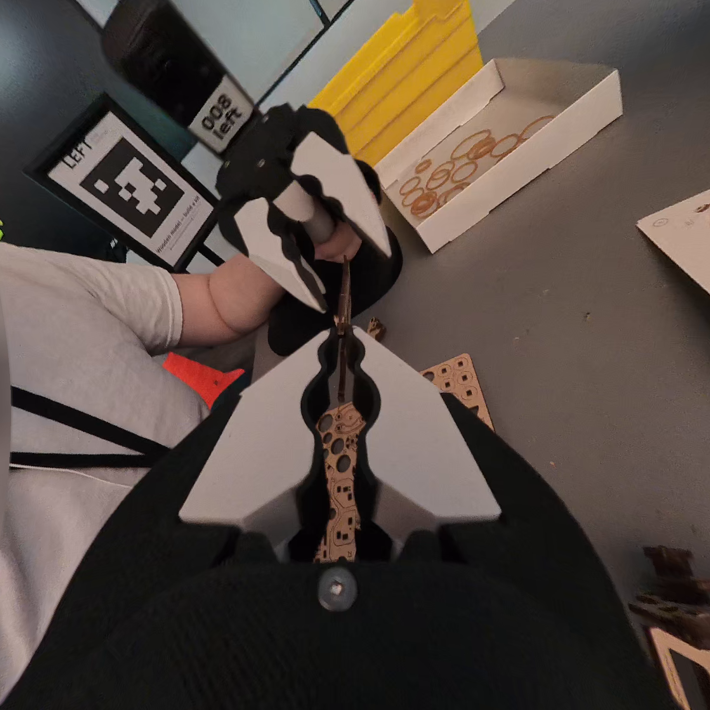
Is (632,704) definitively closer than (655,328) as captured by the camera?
Yes

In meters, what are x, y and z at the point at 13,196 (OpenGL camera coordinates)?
(-1.320, 0.608, -1.242)

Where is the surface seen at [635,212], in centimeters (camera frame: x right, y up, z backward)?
(17.4, 8.8, -21.4)

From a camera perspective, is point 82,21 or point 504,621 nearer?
point 504,621

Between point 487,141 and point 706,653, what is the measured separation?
40.3 cm

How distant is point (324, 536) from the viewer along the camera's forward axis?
222 mm

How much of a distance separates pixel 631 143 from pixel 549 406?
207mm

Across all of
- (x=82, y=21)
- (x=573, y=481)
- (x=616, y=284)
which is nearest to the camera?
(x=573, y=481)

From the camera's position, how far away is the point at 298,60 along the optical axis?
2.20m

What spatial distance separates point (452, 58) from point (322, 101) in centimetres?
24.2

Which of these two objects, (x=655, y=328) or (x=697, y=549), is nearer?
(x=697, y=549)

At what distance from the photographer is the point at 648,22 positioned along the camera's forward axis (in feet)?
0.99

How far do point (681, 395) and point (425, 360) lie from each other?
136 millimetres

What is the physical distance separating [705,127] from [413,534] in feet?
1.02

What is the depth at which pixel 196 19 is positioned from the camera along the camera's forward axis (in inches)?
80.67

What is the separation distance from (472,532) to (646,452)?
0.455ft

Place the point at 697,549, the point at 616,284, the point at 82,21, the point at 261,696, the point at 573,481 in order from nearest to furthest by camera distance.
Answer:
the point at 261,696 < the point at 697,549 < the point at 573,481 < the point at 616,284 < the point at 82,21

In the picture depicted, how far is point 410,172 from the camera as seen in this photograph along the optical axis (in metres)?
0.42

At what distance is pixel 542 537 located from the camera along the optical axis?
0.06 metres

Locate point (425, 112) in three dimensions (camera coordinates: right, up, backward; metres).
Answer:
(0.086, 0.295, -0.412)

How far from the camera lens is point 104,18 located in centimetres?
175.9

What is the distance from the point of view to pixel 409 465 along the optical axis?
0.245 feet

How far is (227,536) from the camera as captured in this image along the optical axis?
6.0 cm
